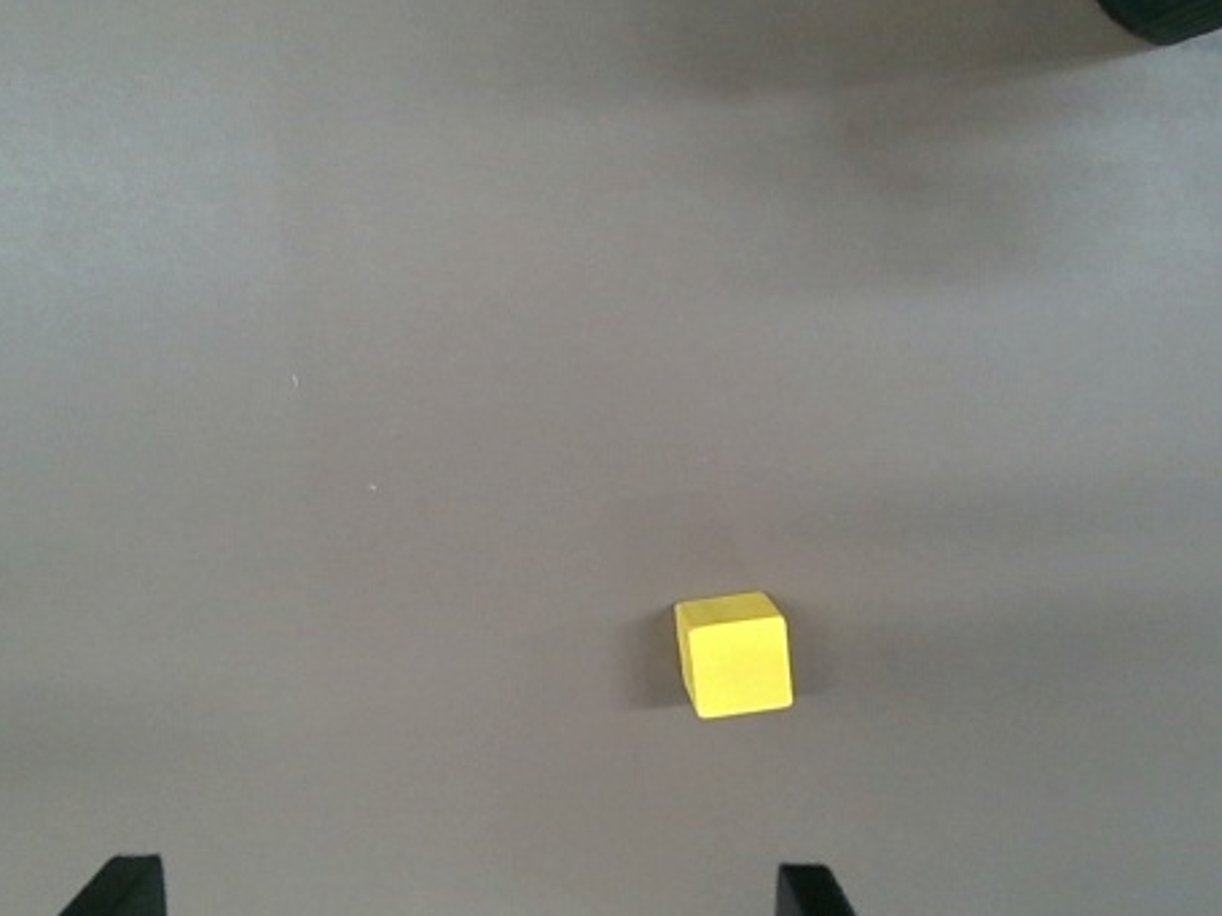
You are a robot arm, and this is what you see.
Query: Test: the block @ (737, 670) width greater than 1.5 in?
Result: yes
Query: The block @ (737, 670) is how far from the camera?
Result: around 0.525 m
